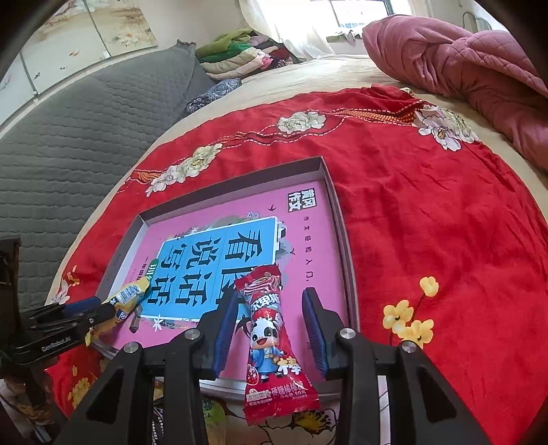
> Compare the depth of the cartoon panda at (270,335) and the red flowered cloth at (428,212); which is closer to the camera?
Looks like the cartoon panda.
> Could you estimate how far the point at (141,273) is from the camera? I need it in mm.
Roughly 243mm from the viewpoint.
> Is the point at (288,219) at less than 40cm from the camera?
yes
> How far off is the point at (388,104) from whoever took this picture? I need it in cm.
That's 28cm.
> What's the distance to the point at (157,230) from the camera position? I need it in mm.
Maybe 297mm.
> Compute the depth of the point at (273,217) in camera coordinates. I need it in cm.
I'd say 22cm.
